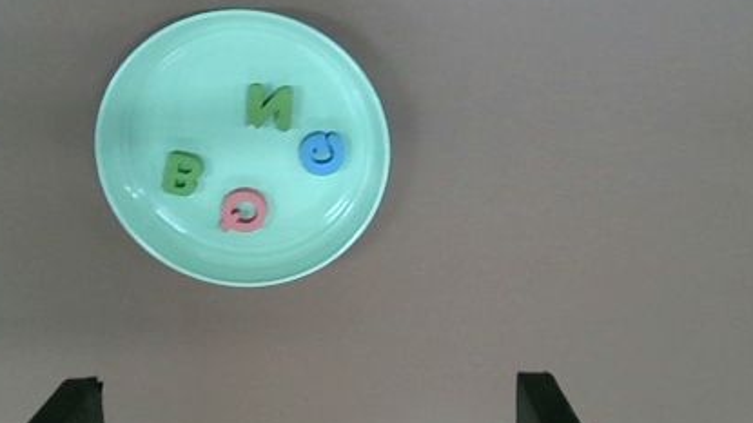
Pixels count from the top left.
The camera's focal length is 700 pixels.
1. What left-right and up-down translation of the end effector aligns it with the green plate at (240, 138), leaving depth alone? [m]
0.067 m left, 0.016 m up.
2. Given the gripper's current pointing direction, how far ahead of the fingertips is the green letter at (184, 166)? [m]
0.338 m.
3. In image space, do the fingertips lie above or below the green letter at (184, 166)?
Below.
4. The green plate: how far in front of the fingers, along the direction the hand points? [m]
0.337 m.
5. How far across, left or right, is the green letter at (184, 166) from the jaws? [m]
0.108 m left.
